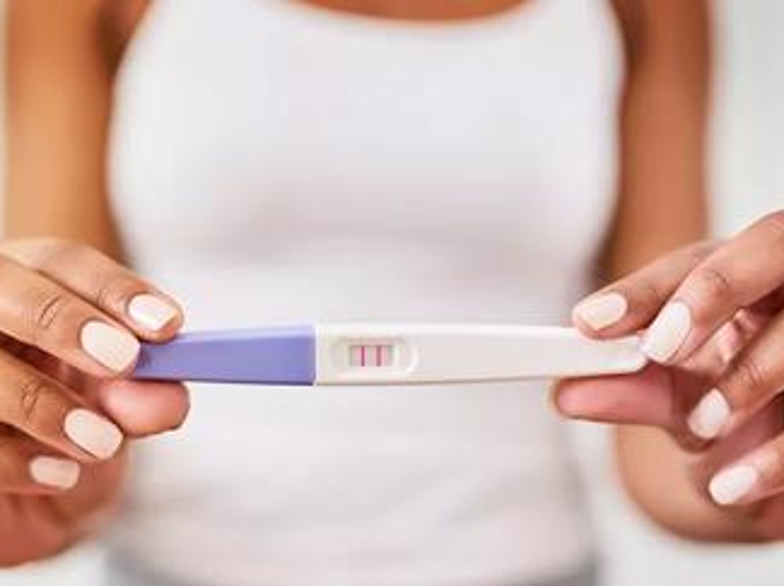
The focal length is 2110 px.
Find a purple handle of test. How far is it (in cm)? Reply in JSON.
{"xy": [232, 358], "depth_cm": 54.4}
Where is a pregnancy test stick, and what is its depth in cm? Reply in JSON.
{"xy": [384, 353], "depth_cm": 55.4}
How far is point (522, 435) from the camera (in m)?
0.60
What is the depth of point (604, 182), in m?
0.60
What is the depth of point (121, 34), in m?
0.59
